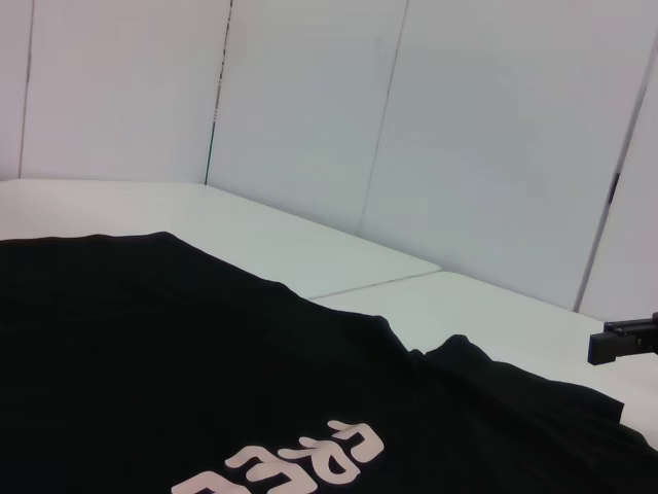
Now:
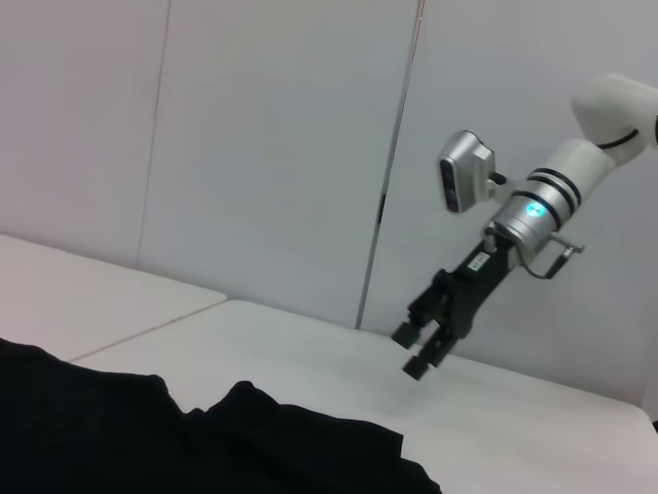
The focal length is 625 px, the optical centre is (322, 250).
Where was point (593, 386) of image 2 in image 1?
out of view
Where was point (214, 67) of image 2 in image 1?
[448, 46]
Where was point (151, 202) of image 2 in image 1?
[376, 175]
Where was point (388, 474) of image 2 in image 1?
[604, 433]
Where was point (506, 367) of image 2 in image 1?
out of view
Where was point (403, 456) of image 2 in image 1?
[623, 423]
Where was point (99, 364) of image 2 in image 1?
[330, 304]
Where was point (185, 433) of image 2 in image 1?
[406, 365]
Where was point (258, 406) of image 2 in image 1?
[473, 356]
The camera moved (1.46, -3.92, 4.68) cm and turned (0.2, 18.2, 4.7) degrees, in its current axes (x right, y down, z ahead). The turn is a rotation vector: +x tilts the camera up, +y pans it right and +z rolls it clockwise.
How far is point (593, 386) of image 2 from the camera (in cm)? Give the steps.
Same point in image 1: out of view, so can't triangulate
Depth by eye ≈ 78.2 cm
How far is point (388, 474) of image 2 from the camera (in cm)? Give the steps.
Same point in image 1: (604, 433)
Lens distortion: small
Corrected for the turn = (604, 433) rotated by (-0.2, -18.2, -4.7) degrees = (401, 405)
Shift in y = 405 − 474 = -69 px
Pixels from centre = 405 − 250 = 155 px
Depth = (focal length × move down − pixels from centre × move ahead) / shift = (625 × (-3.92) − 155 × 4.68) / (-69) = (-2450 − 725.4) / (-69) = -3175.4 / (-69) = 46.0 cm
